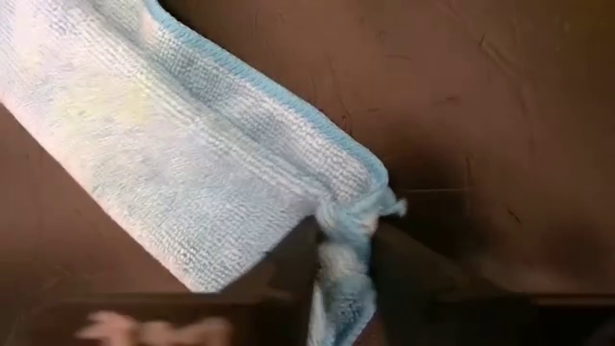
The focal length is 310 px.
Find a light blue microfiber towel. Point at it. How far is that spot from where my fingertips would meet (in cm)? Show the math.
Where the fingertips would meet: at (338, 227), depth ≈ 10.9 cm
Light blue microfiber towel: at (208, 159), depth ≈ 10.4 cm
Forward = object depth − fingertip depth = 10.4 − 10.9 = -0.5 cm
Right of the fingertips ≈ -4.4 cm
Down from the fingertips ≈ -2.4 cm
Straight-line distance = √(forward² + right² + down²) = √((-0.5)² + (-4.4)² + (-2.4)²) = 5.0 cm
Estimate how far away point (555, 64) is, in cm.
7.6
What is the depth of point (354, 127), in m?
0.09
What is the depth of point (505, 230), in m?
0.08
